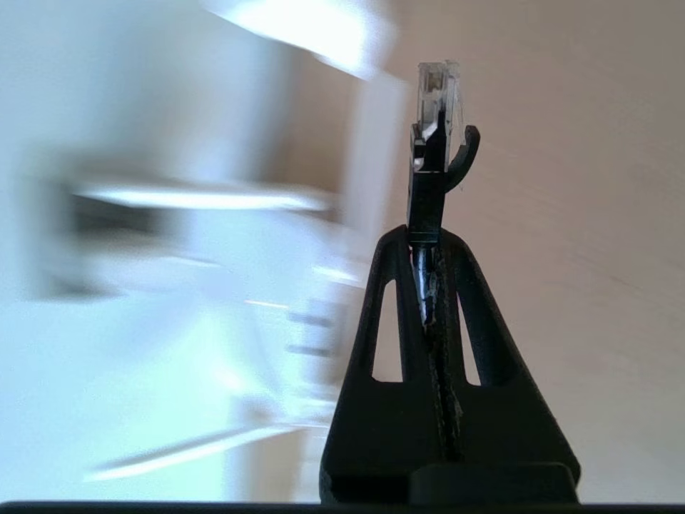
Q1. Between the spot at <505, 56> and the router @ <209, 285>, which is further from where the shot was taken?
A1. router @ <209, 285>

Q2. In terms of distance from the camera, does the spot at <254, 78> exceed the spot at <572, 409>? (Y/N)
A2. Y

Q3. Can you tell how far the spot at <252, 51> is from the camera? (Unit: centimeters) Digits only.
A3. 41.1

